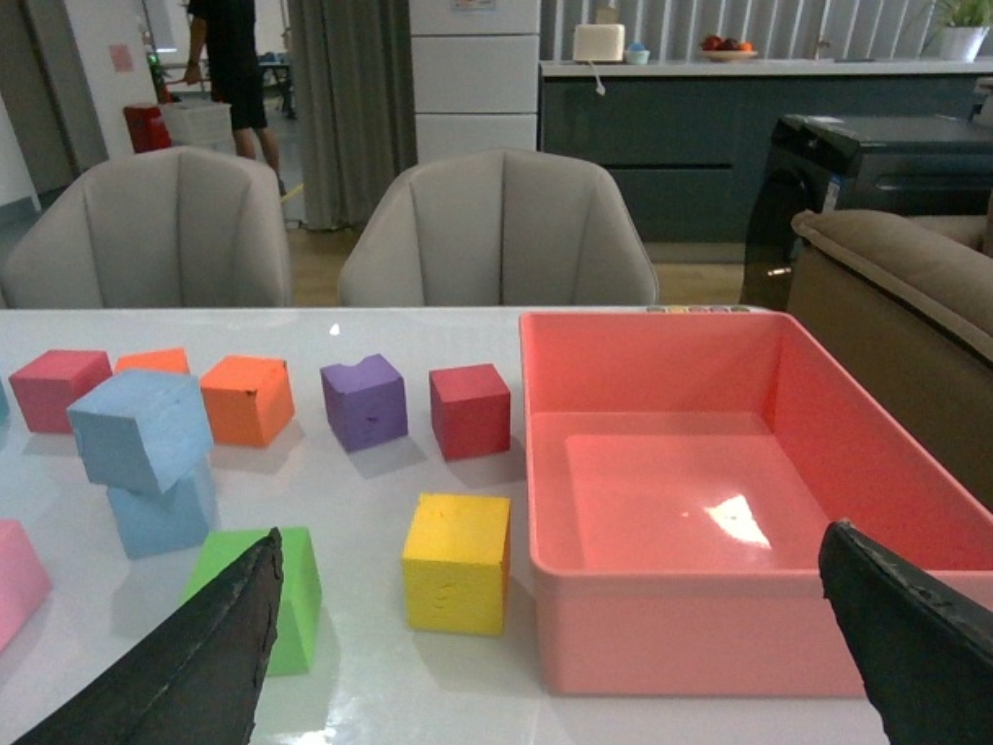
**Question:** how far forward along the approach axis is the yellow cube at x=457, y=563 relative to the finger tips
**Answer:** 20.1cm.

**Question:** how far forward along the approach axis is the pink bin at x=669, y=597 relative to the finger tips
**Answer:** 14.7cm.

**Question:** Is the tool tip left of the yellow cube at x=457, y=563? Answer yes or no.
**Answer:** No.

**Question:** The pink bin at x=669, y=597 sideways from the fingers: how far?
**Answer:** Right by 8.6cm.

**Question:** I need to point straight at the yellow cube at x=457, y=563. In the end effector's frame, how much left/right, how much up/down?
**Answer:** Left by 1.7cm, then down by 20.0cm.

